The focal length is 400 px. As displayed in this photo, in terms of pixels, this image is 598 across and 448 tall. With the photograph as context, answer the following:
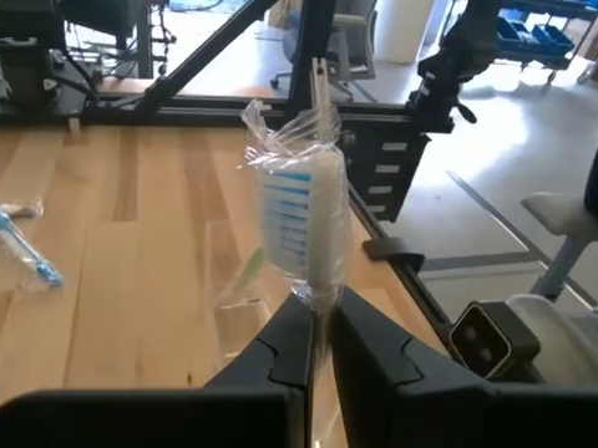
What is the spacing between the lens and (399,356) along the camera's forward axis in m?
0.07

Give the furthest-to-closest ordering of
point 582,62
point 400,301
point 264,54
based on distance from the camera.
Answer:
point 582,62
point 264,54
point 400,301

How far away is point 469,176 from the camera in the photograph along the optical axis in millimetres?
2534

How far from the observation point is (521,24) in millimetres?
4369

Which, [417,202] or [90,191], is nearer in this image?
[90,191]

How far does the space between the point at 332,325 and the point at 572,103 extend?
5119 mm

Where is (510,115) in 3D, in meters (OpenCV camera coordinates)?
(1.873, -0.968, 3.629)

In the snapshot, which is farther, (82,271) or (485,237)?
(485,237)

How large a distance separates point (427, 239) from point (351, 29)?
1180 millimetres

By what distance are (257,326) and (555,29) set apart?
17.518 ft

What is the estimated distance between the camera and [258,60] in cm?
340.8

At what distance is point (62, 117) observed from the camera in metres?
0.49

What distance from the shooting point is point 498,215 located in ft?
7.27

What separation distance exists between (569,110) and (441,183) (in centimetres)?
258.8

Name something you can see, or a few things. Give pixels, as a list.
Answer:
- wrapped blue toothbrush [302, 224]

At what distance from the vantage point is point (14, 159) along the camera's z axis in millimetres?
430

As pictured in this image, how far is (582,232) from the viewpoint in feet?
2.20

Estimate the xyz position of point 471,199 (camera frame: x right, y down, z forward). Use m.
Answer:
(0.976, -0.137, 2.313)
